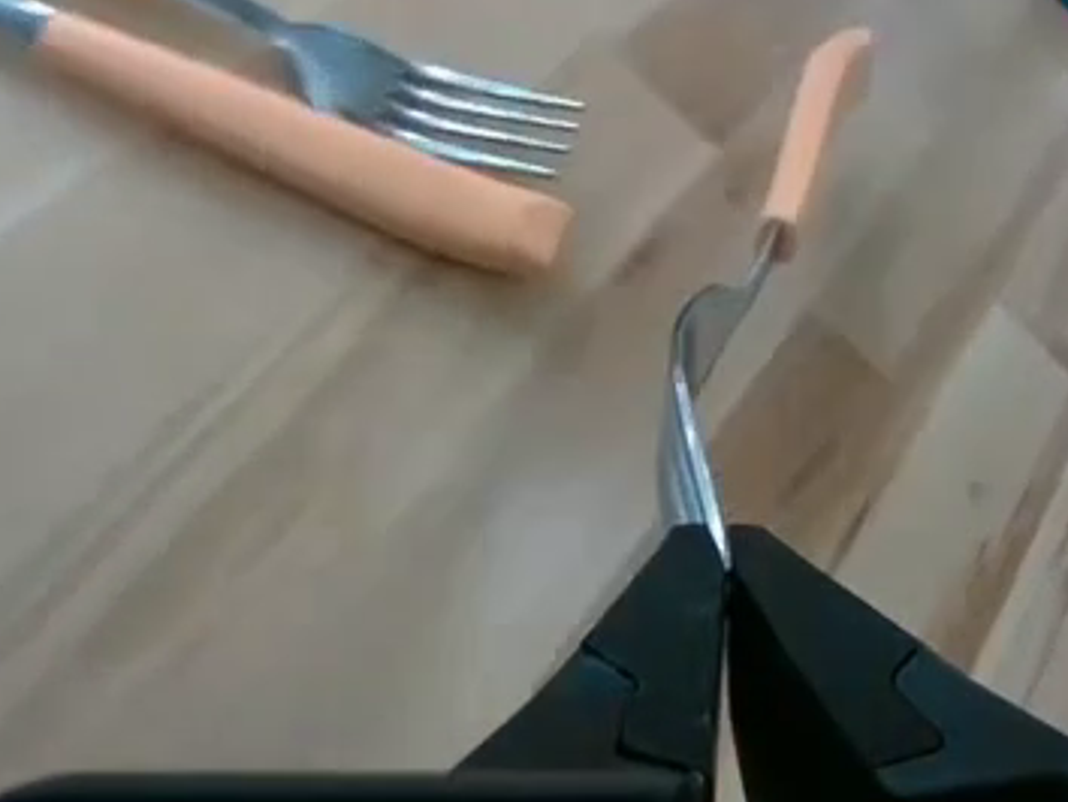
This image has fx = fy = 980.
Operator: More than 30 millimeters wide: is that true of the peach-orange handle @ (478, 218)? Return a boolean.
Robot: False
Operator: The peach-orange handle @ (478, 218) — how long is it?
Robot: 109 millimeters
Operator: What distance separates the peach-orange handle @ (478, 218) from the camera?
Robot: 208 millimeters
